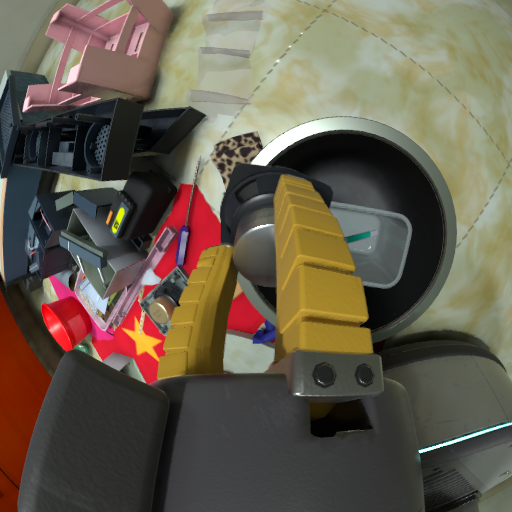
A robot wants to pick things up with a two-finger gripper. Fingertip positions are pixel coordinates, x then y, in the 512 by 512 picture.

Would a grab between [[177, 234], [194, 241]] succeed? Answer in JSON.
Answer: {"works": false, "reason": "blocked"}

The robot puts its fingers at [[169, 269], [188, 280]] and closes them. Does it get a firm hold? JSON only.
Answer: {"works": false, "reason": "slips"}

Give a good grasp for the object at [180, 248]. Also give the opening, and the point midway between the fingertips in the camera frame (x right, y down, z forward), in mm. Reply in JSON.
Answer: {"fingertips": [[180, 224], [195, 237]], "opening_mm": 37, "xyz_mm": [-116, -43, 384]}

